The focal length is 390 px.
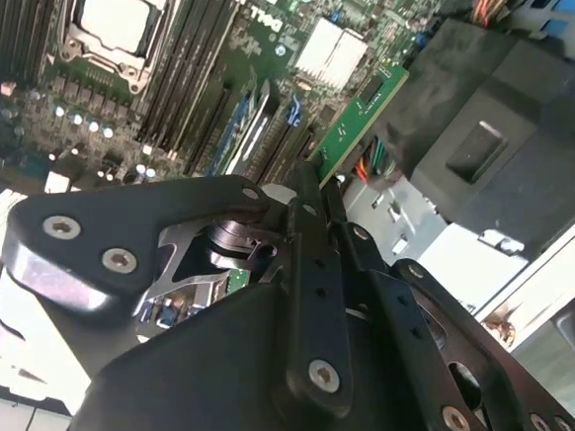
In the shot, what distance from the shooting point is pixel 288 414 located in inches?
2.50

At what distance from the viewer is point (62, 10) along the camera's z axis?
0.939 ft

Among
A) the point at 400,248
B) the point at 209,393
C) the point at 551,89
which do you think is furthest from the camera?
the point at 400,248

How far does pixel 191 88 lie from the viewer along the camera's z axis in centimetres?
32.1

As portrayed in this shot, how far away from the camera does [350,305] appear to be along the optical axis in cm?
10.7

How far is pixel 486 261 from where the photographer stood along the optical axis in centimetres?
24.9

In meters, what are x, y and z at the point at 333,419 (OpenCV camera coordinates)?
(0.007, 0.032, 0.062)

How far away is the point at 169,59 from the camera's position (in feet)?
1.003

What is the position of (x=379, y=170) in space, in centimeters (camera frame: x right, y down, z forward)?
(7.5, -3.7, 31.9)

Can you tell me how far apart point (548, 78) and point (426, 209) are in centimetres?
9.9

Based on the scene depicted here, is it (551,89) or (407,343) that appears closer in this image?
(407,343)

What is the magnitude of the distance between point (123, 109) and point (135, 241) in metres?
0.282

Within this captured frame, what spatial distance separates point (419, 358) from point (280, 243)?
0.049m

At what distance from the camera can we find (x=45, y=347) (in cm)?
7.3

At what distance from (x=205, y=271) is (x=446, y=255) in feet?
0.602

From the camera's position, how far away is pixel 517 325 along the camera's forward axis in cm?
51.3

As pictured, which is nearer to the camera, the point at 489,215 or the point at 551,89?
the point at 551,89

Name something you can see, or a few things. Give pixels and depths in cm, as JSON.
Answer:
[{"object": "ram", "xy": [358, 122], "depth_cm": 15.3}]
